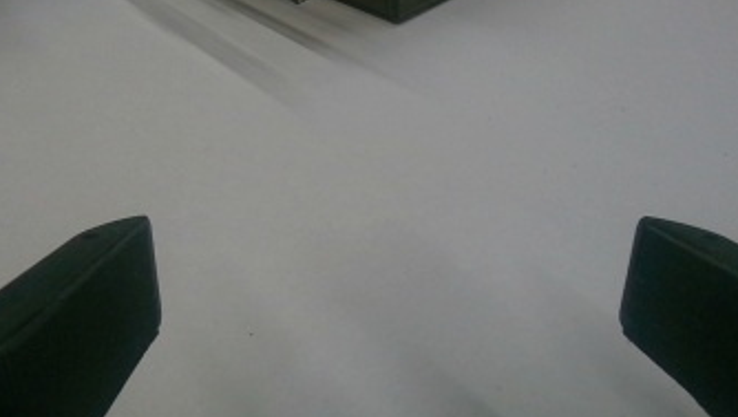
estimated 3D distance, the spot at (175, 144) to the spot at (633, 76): 0.217 m
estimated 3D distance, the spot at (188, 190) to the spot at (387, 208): 0.079 m
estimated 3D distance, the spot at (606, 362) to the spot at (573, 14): 0.222 m
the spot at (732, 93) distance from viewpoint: 0.224 m
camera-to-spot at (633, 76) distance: 0.237 m
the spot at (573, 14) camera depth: 0.285 m
